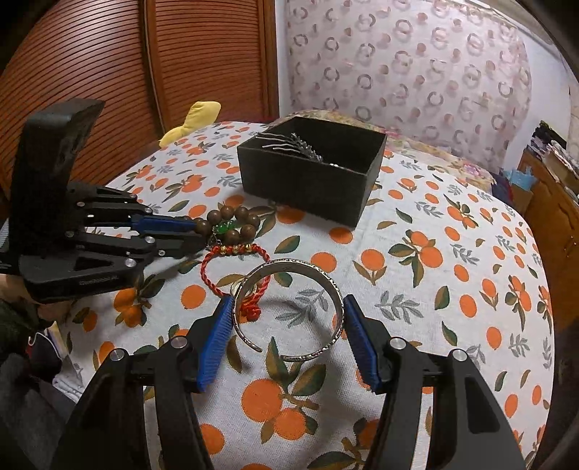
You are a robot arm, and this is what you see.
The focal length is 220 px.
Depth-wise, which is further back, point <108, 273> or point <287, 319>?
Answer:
point <287, 319>
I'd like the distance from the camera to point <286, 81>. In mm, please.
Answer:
1837 mm
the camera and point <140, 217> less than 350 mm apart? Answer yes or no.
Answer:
yes
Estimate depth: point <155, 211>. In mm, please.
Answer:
228 mm
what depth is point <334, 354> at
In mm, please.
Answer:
126 mm
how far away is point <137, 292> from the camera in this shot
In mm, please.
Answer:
157 mm
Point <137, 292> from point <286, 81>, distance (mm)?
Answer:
2401 mm
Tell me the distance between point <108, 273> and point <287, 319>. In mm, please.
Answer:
118 mm
